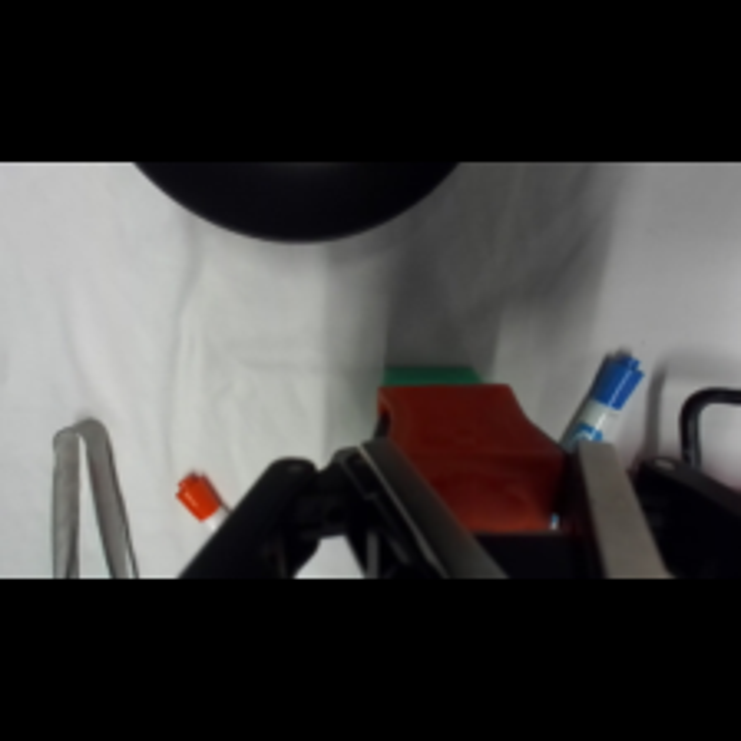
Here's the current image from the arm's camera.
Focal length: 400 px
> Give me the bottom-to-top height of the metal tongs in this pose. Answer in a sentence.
In this pose, the height of the metal tongs is 1.6cm.
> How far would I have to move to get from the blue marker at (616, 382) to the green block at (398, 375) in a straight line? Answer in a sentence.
A straight line from the blue marker at (616, 382) to the green block at (398, 375) would be 12.7cm long.
